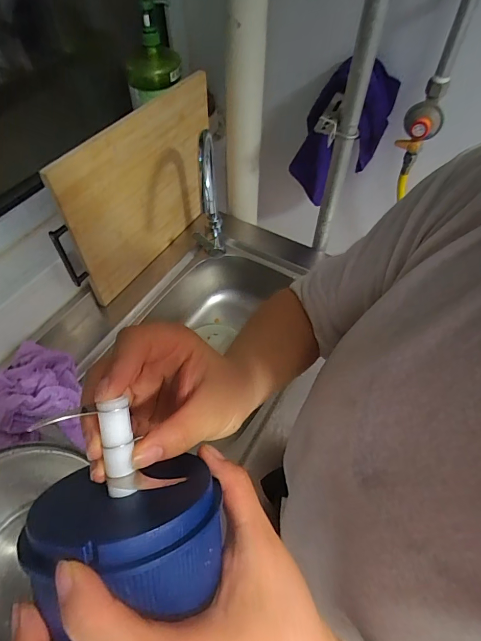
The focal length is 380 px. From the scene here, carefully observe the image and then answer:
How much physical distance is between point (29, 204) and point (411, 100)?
0.71 m

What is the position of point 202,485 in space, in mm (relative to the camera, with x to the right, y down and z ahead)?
(-19, 81, 185)

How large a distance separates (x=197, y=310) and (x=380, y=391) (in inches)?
27.56

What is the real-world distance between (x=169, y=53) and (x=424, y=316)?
71.5 cm

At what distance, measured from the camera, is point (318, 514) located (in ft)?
0.94

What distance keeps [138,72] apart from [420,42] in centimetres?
48.5

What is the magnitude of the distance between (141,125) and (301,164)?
344mm

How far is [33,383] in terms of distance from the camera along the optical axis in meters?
0.64

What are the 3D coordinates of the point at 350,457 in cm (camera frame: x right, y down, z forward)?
(7.6, 9.5, 26.3)

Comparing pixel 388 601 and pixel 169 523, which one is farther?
pixel 388 601

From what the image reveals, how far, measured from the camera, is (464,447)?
7.96 inches

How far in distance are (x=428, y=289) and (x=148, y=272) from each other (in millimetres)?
673

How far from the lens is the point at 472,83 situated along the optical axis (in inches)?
24.05

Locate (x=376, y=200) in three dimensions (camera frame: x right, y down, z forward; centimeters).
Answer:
(28.4, -25.1, 79.0)

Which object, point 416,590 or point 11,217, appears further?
point 11,217

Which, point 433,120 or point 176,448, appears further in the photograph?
point 433,120

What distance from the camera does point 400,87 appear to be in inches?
26.72

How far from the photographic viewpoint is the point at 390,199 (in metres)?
0.79

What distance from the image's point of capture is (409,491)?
0.729 feet

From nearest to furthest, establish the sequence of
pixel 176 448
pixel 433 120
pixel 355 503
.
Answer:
pixel 176 448, pixel 355 503, pixel 433 120

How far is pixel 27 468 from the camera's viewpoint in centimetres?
51.3

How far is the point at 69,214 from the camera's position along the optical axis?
58.6 centimetres

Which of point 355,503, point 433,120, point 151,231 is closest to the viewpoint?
point 355,503
